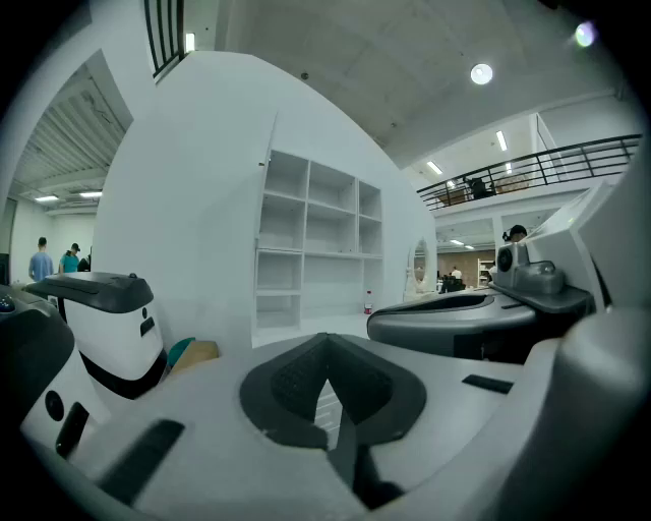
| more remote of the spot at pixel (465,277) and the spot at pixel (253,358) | spot at pixel (465,277) |
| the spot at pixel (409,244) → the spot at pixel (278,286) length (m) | 1.6 |
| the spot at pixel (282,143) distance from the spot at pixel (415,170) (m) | 5.4 |
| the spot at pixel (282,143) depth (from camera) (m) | 1.1 |
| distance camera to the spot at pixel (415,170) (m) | 4.5 |
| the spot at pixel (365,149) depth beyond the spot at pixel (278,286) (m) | 0.5 |
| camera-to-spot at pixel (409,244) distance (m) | 1.8 |
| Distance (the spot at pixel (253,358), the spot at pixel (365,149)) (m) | 2.1 |
